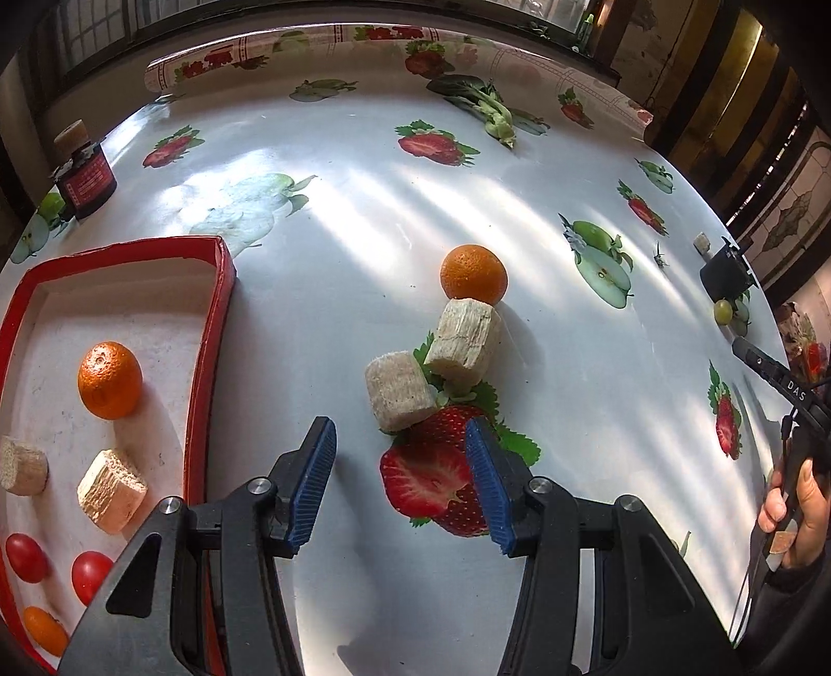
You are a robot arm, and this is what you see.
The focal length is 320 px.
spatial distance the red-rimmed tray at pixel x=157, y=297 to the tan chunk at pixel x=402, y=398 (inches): 5.9
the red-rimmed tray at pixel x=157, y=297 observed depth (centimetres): 14.4
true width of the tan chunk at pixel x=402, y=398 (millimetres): 23
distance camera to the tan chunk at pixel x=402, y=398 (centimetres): 11.9
